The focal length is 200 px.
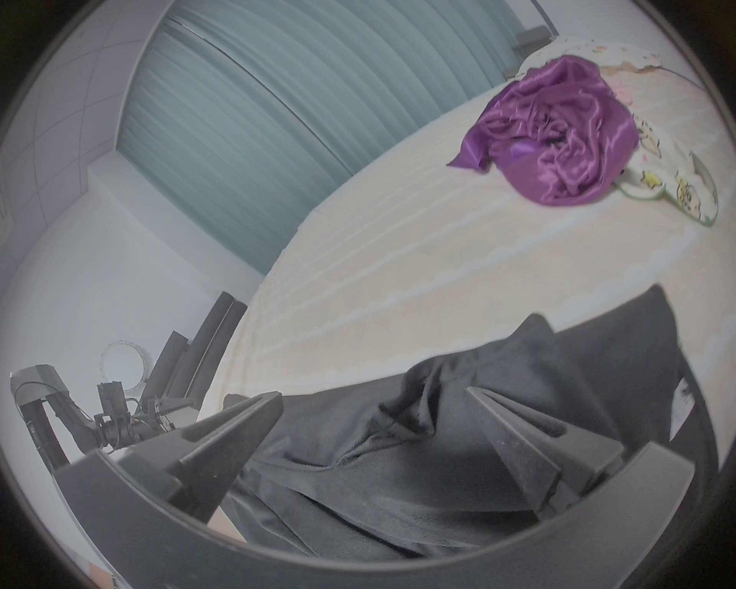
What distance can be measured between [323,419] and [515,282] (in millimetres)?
202

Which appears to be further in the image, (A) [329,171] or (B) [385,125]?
(A) [329,171]

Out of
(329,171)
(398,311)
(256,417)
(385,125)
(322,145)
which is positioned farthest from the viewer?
(329,171)

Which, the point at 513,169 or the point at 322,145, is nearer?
the point at 513,169

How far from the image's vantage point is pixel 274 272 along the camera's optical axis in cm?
82.4

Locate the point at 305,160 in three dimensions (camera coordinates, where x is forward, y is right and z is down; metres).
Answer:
(1.314, -0.476, -1.033)

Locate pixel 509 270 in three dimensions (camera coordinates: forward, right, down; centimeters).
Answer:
(14.1, 11.7, -1.9)

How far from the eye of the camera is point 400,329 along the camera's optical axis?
0.598 feet

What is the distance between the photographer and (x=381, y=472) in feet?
0.338

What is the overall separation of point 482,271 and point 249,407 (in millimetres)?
188

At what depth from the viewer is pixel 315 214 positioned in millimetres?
1031

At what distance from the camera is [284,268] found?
0.707 m

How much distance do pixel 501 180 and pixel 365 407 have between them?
0.303m

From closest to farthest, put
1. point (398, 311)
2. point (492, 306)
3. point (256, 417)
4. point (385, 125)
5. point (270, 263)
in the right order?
point (256, 417)
point (492, 306)
point (398, 311)
point (385, 125)
point (270, 263)

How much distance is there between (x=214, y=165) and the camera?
4.157 ft

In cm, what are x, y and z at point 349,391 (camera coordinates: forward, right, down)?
(16.7, -1.6, 8.7)

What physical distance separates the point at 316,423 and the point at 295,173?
1728mm

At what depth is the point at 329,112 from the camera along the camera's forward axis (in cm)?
104.5

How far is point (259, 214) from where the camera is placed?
5.519 feet

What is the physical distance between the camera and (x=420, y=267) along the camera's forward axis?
8.51 inches

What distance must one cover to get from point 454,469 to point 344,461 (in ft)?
0.275

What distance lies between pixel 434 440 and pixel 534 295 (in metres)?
0.119

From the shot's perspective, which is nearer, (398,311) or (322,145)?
(398,311)
